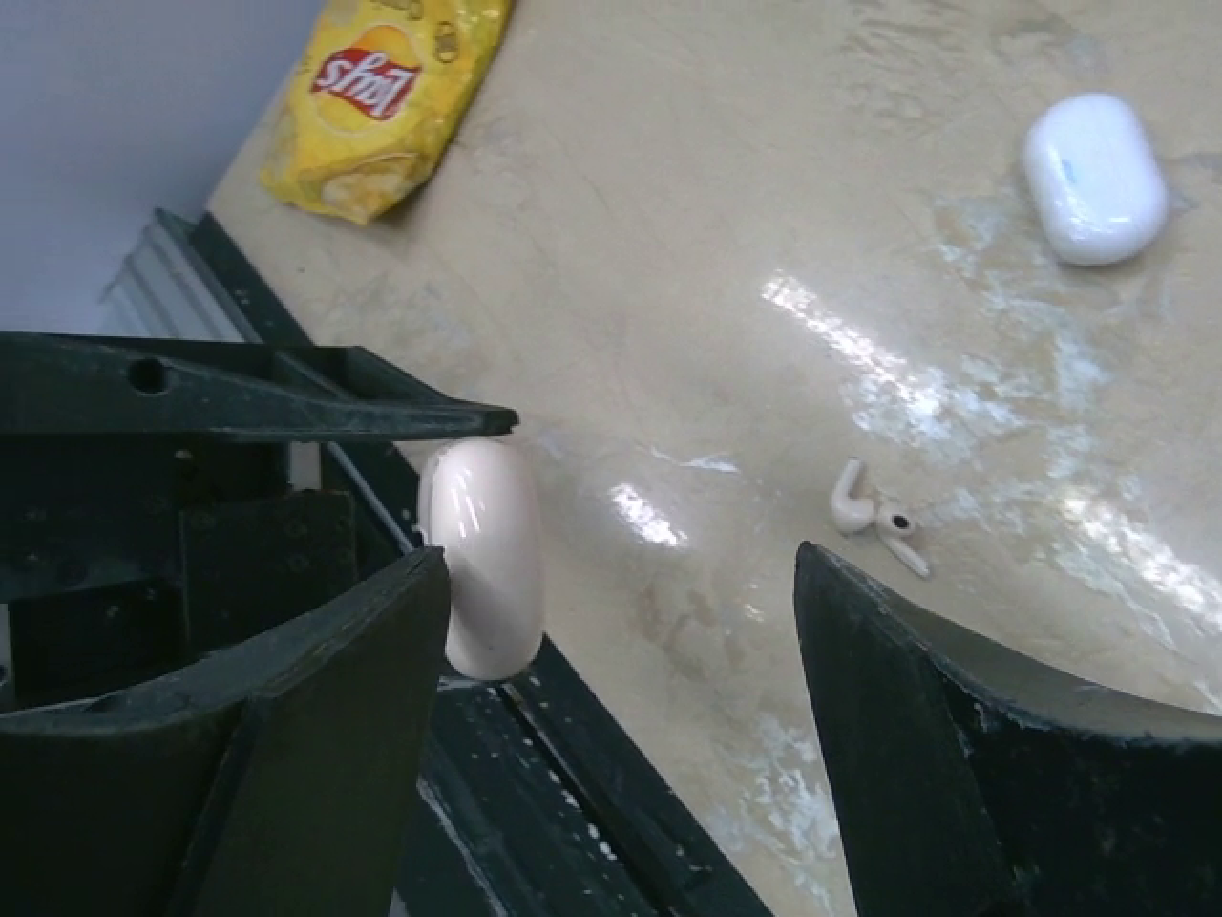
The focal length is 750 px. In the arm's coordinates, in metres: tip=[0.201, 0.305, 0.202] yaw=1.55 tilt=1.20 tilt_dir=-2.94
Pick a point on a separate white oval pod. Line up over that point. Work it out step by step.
Separate white oval pod: at (478, 511)
Spot straight below the gripper: (843, 619)
Error right in the image ≈ -0.025 m
Error up in the image ≈ 0.009 m
Image right, in the arm's axes = (cos(yaw), sin(yaw)) = (cos(1.55), sin(1.55)) = (0.021, 1.000)
Image up, in the arm's axes = (-sin(yaw), cos(yaw)) = (-1.000, 0.021)
Move = error right · image right + error up · image up = -0.025 · (0.021, 1.000) + 0.009 · (-1.000, 0.021) = (-0.010, -0.025) m
Goal = tip + move = (0.201, 0.305) + (-0.010, -0.025) = (0.191, 0.280) m
Length of the move = √((-0.010)² + (-0.025)²) = 0.027 m
Lined up before the move (within 0.02 m)? 0.027 ≥ 0.02, so no
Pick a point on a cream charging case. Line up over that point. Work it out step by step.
Cream charging case: at (1096, 182)
Spot straight below the gripper: (843, 619)
Error right in the image ≈ 0.111 m
Error up in the image ≈ 0.150 m
Image right, in the arm's axes = (cos(yaw), sin(yaw)) = (cos(1.55), sin(1.55)) = (0.021, 1.000)
Image up, in the arm's axes = (-sin(yaw), cos(yaw)) = (-1.000, 0.021)
Move = error right · image right + error up · image up = 0.111 · (0.021, 1.000) + 0.150 · (-1.000, 0.021) = (-0.148, 0.114) m
Goal = tip + move = (0.201, 0.305) + (-0.148, 0.114) = (0.053, 0.419) m
Length of the move = √((-0.148)² + 0.114²) = 0.187 m
Lined up before the move (within 0.02 m)? 0.187 ≥ 0.02, so no
